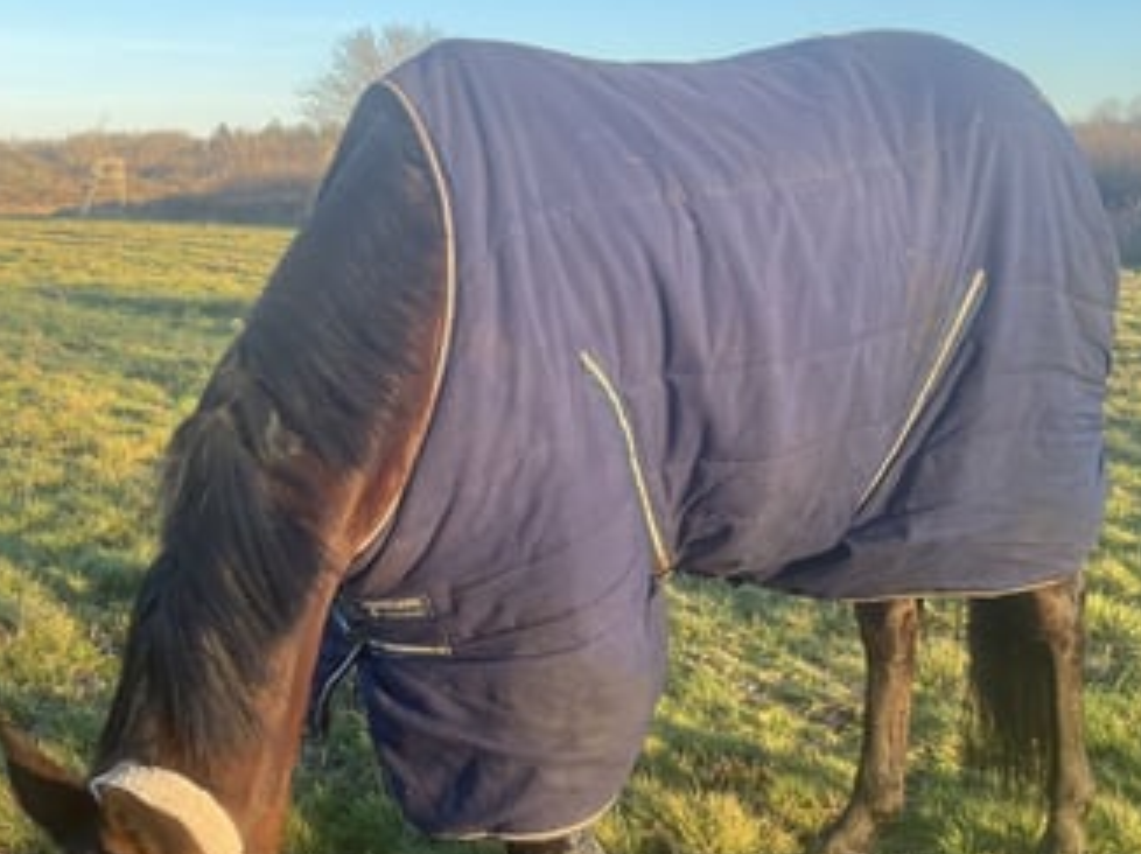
The horse seen at (544, 526) appears at a camera distance of 2.1 m.
The distance from the camera to the horse blanket seen at (712, 383) comes out to 2.3 m.
The camera sees the point at (330, 295) at a depth of 2.0 m.
Relative to the camera, the point at (386, 264) sits at a depth of 2.0 m.
